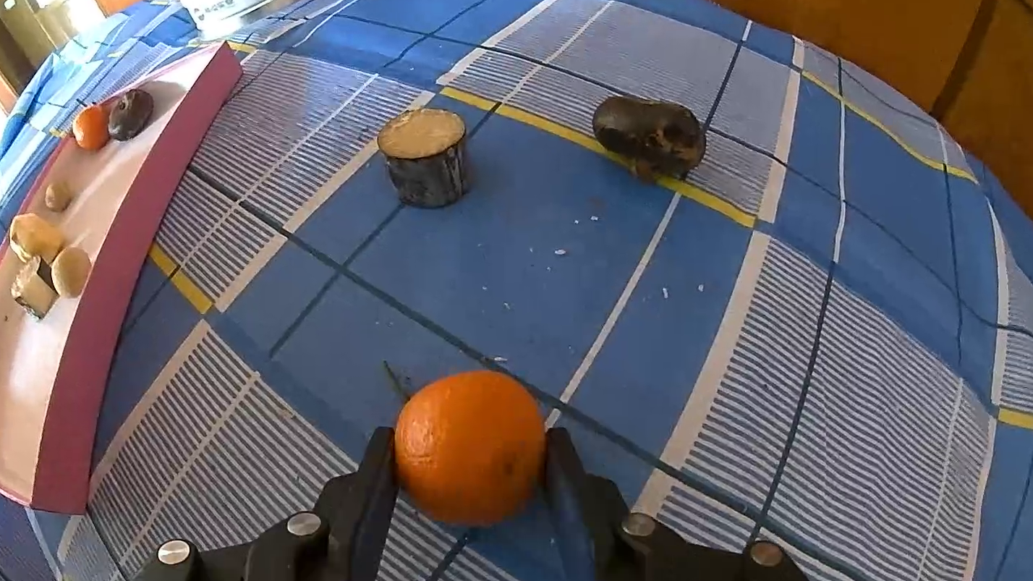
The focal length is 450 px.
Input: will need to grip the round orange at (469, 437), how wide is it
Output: 3.7 centimetres
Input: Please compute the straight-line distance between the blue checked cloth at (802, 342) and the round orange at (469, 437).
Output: 12.9 centimetres
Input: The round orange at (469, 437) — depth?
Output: 10.0 centimetres
